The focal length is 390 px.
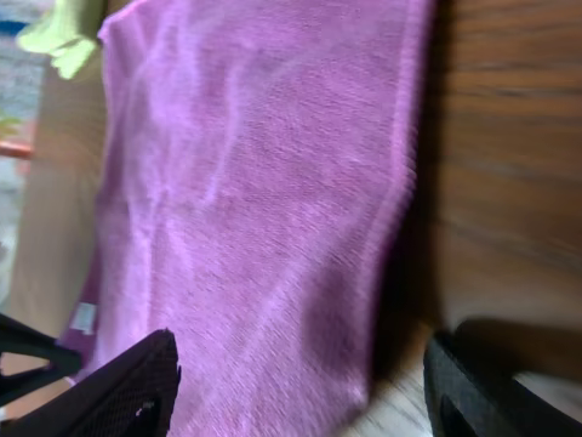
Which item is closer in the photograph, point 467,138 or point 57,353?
point 467,138

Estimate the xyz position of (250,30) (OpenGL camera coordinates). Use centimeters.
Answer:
(-1.8, 8.4, -17.6)

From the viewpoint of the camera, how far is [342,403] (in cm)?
11.2

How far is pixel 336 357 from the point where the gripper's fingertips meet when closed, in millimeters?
23

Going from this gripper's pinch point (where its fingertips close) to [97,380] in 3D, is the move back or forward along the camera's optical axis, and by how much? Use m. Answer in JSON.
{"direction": "back", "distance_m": 0.027}

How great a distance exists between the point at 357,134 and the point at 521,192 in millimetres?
51

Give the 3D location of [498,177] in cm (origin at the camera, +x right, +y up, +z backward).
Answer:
(4.7, 0.9, -8.7)

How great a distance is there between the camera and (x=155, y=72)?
0.839ft

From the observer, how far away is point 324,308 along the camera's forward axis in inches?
4.67

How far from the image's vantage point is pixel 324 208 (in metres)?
0.126

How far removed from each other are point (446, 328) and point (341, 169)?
2.18 inches

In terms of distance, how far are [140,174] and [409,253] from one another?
20.8 cm

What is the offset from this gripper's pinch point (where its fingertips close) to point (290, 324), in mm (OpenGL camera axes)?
(-2, 0, -33)

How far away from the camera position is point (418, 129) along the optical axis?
10.5 cm

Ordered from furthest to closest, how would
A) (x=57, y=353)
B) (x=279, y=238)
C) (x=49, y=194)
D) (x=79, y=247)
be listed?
(x=49, y=194) > (x=79, y=247) > (x=57, y=353) > (x=279, y=238)

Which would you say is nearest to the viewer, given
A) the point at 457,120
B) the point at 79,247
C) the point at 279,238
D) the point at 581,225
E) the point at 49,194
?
the point at 581,225

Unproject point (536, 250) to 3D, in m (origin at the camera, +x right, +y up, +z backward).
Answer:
(0.051, -0.007, -0.080)

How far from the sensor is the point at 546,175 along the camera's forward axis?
0.263 feet

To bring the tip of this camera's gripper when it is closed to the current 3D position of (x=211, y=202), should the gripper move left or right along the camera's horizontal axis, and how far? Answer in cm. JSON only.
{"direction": "left", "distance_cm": 3.7}

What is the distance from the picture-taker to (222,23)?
0.642ft

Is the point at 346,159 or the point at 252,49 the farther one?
the point at 252,49

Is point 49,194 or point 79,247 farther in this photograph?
point 49,194

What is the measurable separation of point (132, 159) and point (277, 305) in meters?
0.186

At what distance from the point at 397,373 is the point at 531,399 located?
0.142 feet

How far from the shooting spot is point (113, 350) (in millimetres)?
268

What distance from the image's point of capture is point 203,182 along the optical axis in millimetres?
192

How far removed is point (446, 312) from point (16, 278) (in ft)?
2.940
